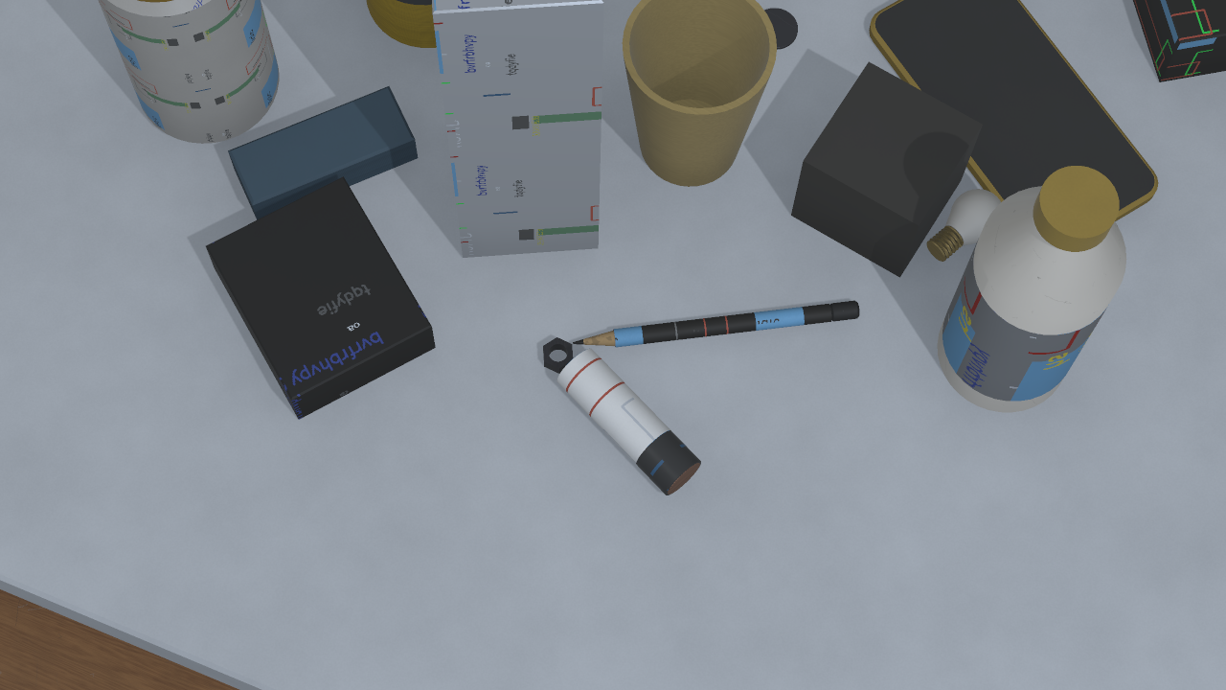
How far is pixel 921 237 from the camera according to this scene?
3.167ft

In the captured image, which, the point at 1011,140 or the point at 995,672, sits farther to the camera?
the point at 1011,140

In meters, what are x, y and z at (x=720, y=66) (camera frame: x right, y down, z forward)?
(0.048, -0.125, 0.971)

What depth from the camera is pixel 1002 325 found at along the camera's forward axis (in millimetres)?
872

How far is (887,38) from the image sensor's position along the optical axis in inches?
39.72

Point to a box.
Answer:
(523, 121)

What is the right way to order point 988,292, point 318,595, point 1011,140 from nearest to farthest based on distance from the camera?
point 988,292 → point 318,595 → point 1011,140

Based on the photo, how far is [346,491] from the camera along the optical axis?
93.5cm

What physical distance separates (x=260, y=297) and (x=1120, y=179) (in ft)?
1.278

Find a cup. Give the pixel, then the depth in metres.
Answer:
(696, 75), 0.983 metres

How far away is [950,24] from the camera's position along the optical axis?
1012 millimetres

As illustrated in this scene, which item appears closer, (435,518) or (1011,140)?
(435,518)

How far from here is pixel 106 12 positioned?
899 mm

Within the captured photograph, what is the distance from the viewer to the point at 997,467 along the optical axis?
0.944 metres

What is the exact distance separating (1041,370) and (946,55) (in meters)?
0.179

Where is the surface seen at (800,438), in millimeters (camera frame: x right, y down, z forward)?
(82, 41, 947)

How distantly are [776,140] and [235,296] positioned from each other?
10.11 inches

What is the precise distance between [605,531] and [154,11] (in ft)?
0.941

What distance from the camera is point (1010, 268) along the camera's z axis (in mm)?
846
